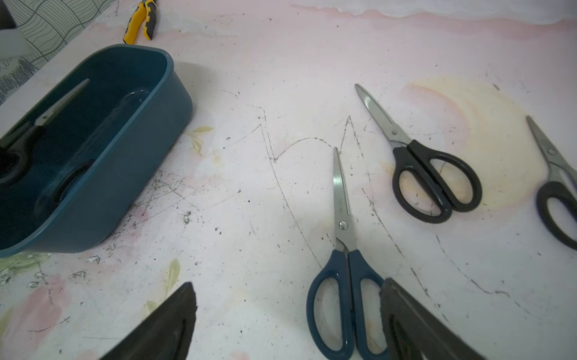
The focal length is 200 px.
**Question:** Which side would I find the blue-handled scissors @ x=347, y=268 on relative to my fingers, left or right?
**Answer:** For the blue-handled scissors @ x=347, y=268, it's right.

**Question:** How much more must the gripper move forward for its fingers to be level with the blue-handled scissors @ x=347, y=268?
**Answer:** The blue-handled scissors @ x=347, y=268: 56mm.

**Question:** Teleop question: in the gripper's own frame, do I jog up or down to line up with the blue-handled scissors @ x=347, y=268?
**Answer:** The gripper should go down.

